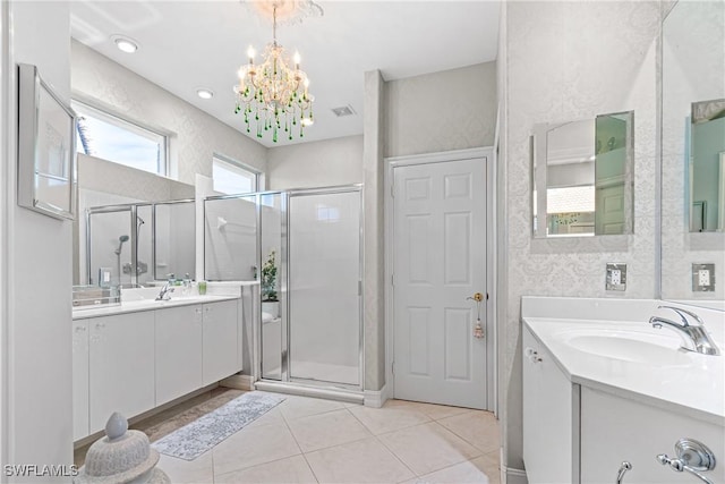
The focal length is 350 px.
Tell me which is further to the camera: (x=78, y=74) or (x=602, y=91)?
(x=78, y=74)

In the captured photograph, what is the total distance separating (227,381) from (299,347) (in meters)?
0.78

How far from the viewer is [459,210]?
2.92 m

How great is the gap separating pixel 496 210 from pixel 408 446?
1800 mm

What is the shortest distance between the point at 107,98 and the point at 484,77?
294 cm

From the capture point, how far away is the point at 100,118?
2721 millimetres

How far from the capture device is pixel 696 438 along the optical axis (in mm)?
677

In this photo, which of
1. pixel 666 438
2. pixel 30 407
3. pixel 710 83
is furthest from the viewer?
pixel 710 83

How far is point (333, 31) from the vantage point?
2488 millimetres

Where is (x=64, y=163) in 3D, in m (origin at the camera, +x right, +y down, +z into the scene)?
(-0.87, -0.23, 1.03)

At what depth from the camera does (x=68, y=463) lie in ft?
3.56

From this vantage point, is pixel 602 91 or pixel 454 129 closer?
pixel 602 91

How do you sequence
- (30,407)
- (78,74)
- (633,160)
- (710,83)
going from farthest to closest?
(78,74) → (633,160) → (710,83) → (30,407)

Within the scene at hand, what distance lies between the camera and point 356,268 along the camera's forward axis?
124 inches

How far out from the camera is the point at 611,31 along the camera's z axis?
1740 millimetres

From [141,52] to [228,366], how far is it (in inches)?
103

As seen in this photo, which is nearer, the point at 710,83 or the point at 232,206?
the point at 710,83

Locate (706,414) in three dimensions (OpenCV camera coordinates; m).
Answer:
(0.63, 0.32, 0.65)

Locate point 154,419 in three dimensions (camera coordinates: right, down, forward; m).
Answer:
(-1.54, 1.32, 2.62)

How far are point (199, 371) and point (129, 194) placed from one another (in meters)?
1.55

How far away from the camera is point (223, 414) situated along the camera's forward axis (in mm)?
2729

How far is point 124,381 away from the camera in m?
2.21

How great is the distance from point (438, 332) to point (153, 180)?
279 centimetres
